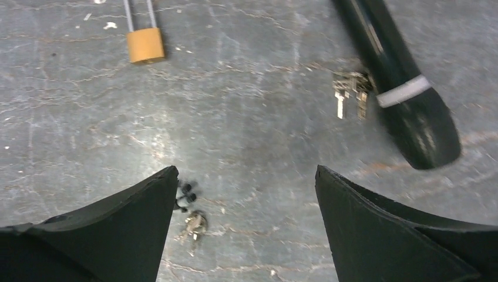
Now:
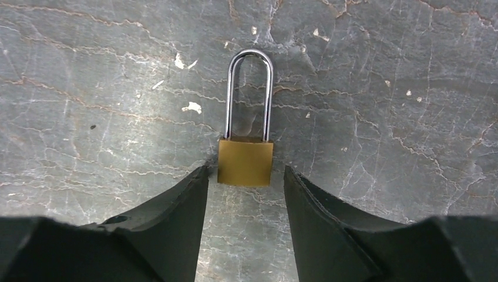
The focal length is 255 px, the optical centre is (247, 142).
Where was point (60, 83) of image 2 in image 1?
[31, 31]
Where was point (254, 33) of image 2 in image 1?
out of view
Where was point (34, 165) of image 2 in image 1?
[20, 92]
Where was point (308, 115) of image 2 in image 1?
[180, 11]
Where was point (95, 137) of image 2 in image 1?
[56, 61]
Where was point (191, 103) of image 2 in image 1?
[109, 23]
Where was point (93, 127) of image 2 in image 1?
[53, 54]
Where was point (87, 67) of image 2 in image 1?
[46, 17]
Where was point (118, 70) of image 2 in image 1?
[64, 14]
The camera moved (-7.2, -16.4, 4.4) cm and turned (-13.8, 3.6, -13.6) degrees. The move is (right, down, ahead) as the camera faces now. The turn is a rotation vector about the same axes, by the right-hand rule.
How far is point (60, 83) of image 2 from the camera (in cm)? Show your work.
Match in image 1: (31, 31)
Lens distortion: small
With the camera's turn undone = (31, 31) rotated by (13.8, -3.6, 13.6) degrees = (6, -129)
Parallax in y = -129 - 83 = -212 px
Pixels from centre = -129 - 142 = -271 px
Depth = (focal length · move down - pixels from centre · move ahead) / parallax = (255 · (-16.4) - (-271) · 4.4) / (-212) = (-4182 - (-1192.4)) / (-212) = -2989.6 / (-212) = 14.1 cm
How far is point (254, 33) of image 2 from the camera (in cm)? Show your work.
Match in image 1: out of view, so can't triangulate
Depth ≈ 12.8 cm
